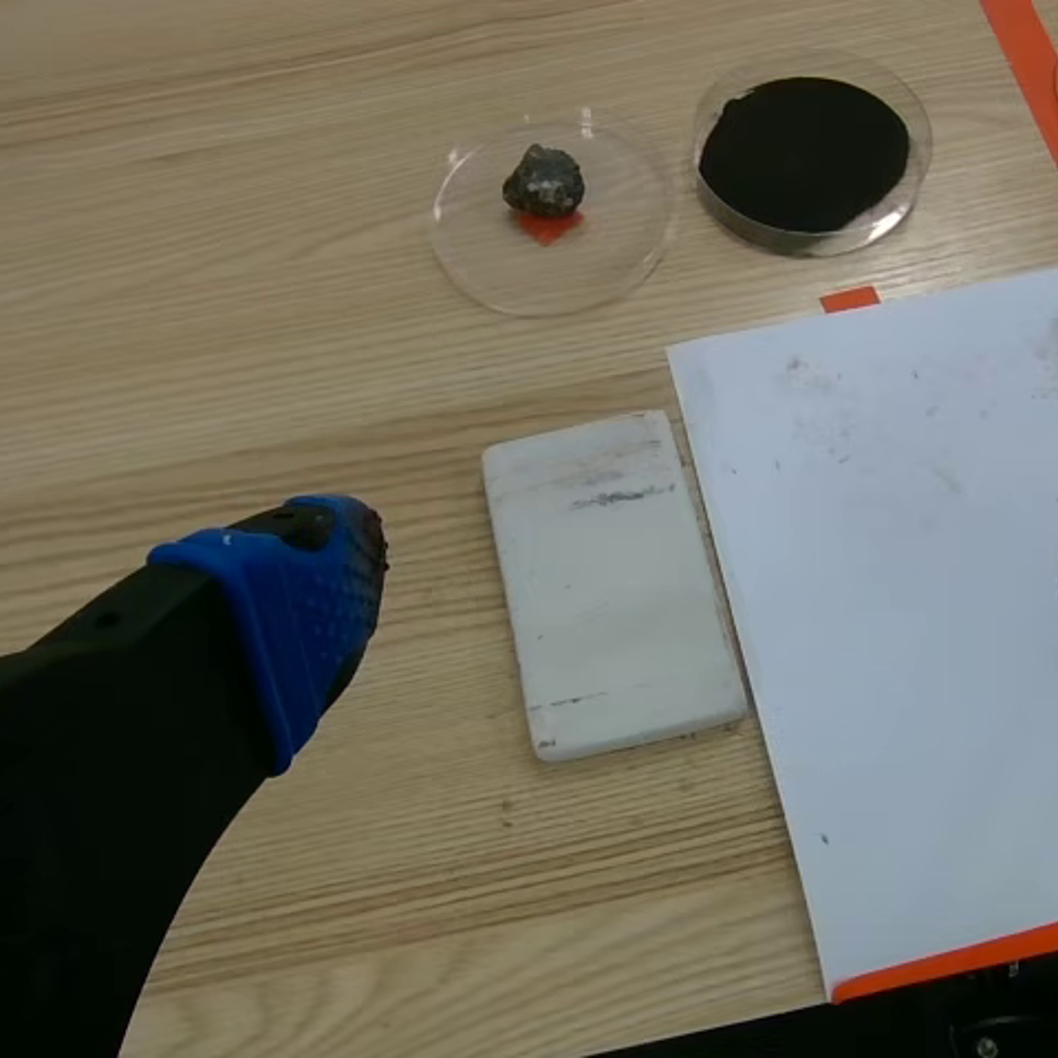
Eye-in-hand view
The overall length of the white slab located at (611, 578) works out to 10.2 cm.
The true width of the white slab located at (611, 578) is 6.3 cm.
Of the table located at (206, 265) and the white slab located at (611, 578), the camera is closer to the white slab.
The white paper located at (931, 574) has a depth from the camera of 26.8 cm.
